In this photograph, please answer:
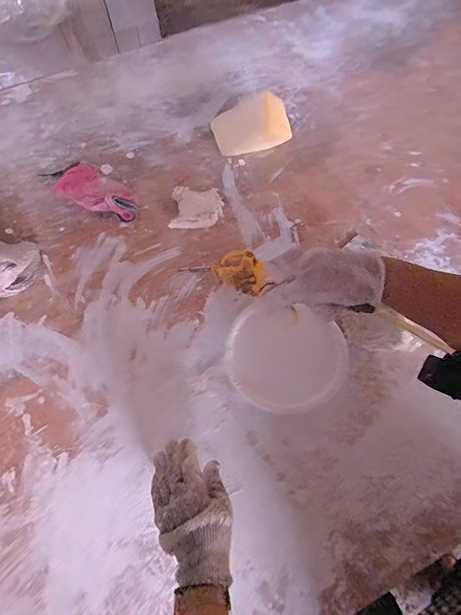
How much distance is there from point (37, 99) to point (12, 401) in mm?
741

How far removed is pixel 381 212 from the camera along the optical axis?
0.704 m

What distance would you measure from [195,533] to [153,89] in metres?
0.940

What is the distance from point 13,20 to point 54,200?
1270 millimetres

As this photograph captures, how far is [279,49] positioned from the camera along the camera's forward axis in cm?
97.7

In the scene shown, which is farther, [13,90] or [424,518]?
[13,90]

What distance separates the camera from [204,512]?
0.417 m

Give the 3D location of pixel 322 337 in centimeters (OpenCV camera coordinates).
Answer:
(13.5, 4.5, 53.5)

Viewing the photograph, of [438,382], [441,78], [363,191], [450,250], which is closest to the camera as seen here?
[438,382]

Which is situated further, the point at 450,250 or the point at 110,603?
the point at 450,250

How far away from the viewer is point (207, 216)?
2.284 ft

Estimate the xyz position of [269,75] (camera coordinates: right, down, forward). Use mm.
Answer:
(101, -596, 934)

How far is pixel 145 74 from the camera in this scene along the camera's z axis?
915mm

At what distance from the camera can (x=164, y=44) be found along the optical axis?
3.063ft

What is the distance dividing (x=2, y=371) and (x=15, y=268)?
6.74 inches

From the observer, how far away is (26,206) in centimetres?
74.0

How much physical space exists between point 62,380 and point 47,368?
0.035 m

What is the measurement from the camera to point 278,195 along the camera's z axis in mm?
733

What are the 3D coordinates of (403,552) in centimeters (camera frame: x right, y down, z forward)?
(21.8, 31.0, 46.0)

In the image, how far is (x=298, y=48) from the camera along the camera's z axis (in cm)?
98.1

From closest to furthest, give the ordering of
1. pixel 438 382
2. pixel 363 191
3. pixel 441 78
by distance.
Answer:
pixel 438 382 → pixel 363 191 → pixel 441 78

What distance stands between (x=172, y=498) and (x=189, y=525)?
1.59 inches

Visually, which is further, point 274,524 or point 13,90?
point 13,90
